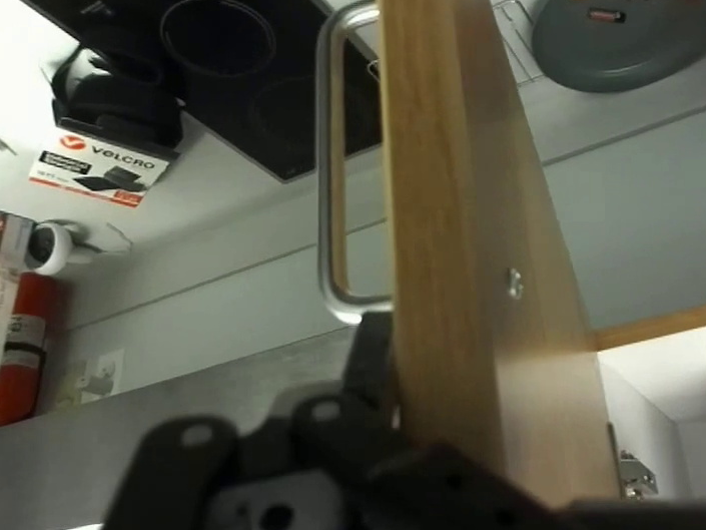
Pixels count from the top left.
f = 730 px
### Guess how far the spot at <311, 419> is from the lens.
about 116 mm

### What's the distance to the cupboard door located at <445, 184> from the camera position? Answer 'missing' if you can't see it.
about 155 mm

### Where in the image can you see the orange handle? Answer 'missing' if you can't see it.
missing

